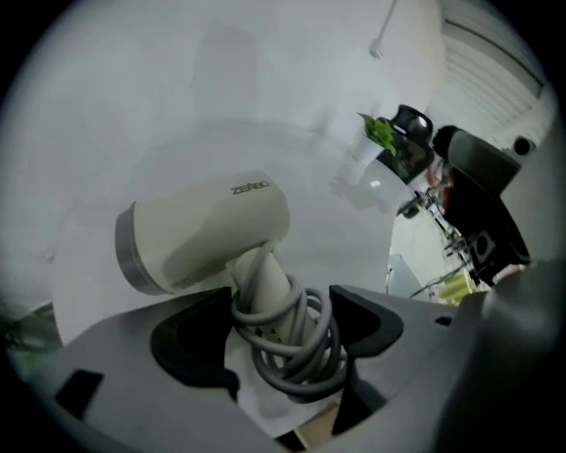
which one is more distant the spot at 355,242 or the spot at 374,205 spot at 374,205
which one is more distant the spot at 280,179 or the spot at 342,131 spot at 342,131
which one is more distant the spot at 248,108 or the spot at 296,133 spot at 296,133
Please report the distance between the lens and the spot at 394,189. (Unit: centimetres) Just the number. 43.2
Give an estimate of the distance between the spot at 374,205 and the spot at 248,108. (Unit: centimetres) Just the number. 50.9
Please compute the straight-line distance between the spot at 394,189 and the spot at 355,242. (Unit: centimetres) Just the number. 43.5
